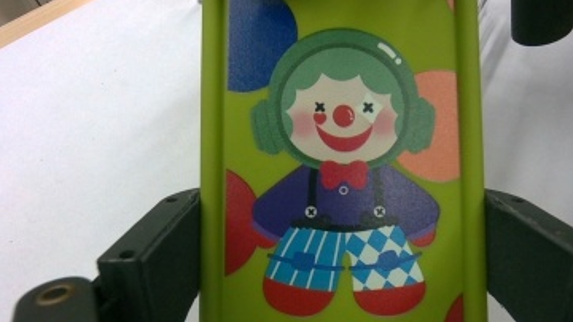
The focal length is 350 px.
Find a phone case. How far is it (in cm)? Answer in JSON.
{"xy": [344, 282], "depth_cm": 8.2}
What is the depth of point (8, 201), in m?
0.205
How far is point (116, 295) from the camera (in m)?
0.061
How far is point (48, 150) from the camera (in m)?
0.228
